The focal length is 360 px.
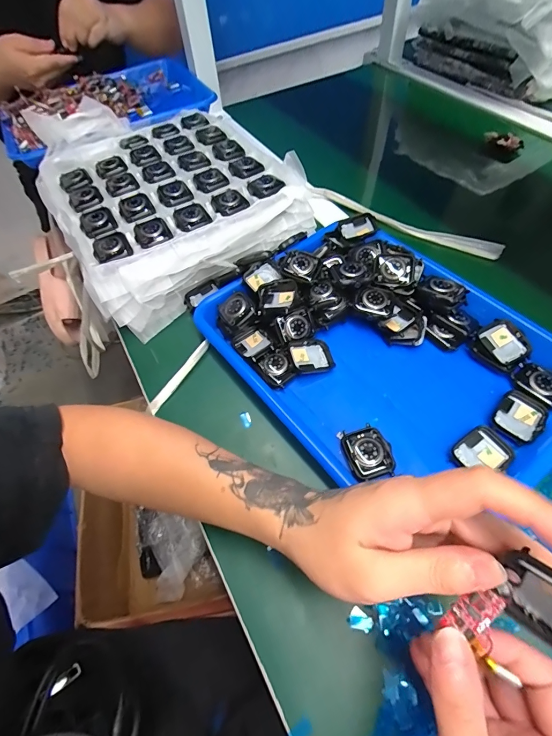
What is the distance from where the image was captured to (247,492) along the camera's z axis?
0.24 meters

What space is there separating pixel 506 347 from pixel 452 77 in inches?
26.05

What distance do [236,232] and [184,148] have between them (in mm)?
189

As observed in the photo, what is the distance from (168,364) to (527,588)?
13.03 inches

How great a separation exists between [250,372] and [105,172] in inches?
13.99

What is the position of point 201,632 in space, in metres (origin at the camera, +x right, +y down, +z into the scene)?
(-0.090, 0.321, 0.440)

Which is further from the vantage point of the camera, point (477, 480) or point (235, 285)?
point (235, 285)

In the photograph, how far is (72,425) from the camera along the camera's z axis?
29.9cm

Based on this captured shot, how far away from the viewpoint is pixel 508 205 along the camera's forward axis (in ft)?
7.32

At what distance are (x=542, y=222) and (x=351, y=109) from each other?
6.783 feet

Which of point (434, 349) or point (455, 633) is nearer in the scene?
point (455, 633)

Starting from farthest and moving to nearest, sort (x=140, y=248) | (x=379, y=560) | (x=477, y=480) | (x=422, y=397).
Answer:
1. (x=140, y=248)
2. (x=422, y=397)
3. (x=379, y=560)
4. (x=477, y=480)

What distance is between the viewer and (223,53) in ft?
3.51

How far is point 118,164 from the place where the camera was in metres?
0.48

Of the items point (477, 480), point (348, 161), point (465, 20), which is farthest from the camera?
point (348, 161)

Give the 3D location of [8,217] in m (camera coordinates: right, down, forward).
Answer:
(-0.873, -0.492, 1.183)

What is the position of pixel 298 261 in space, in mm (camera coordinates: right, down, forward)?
(24, -118, 399)

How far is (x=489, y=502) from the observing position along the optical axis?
0.15 m

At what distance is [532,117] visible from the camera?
1.938ft

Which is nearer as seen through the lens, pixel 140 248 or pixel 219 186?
pixel 140 248

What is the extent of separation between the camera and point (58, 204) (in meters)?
0.45

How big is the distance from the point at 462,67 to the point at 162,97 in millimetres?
578

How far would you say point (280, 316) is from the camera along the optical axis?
0.37 meters
